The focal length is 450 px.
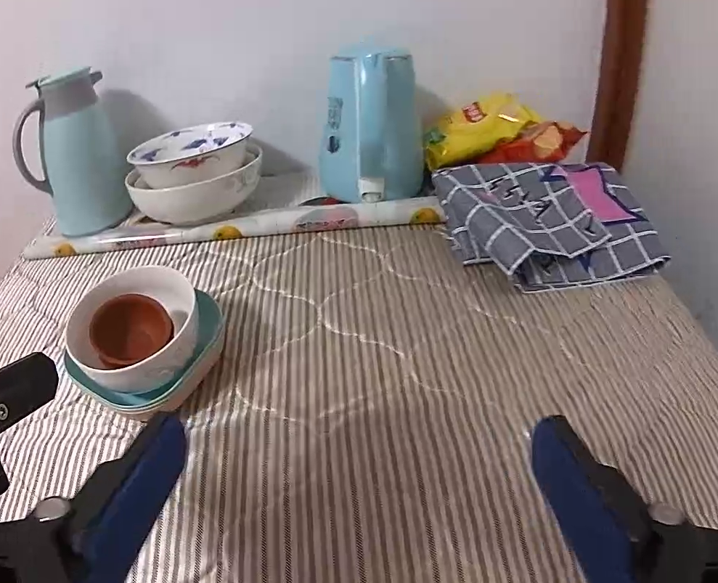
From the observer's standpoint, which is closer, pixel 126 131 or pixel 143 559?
pixel 143 559

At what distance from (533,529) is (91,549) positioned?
0.944 feet

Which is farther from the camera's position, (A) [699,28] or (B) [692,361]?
(A) [699,28]

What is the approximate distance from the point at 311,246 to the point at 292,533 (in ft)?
1.116

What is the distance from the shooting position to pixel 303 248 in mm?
525

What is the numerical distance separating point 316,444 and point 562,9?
2.379 feet

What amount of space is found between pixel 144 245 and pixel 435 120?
18.94 inches

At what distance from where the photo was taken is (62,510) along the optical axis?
0.068m

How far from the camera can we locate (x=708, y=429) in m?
0.303

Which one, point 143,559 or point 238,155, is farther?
point 238,155

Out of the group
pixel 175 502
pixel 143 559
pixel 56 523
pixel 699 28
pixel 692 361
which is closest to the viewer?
pixel 56 523

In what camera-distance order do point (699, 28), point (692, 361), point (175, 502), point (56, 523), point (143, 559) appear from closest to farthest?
point (56, 523), point (143, 559), point (175, 502), point (692, 361), point (699, 28)

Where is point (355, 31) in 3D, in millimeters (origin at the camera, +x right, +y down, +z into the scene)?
(-6, -385, 583)

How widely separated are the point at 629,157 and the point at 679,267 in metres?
0.224

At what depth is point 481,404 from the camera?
349 millimetres

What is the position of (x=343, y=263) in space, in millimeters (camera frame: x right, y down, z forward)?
(-17, -32, 504)

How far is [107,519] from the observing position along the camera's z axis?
0.071m

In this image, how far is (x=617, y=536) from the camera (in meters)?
0.066

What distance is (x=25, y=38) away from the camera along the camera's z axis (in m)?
0.489

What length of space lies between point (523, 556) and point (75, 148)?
67.4cm

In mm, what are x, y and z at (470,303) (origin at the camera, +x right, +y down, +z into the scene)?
(114, 12, 449)

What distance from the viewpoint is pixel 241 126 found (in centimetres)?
60.8

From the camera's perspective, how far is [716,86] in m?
0.414
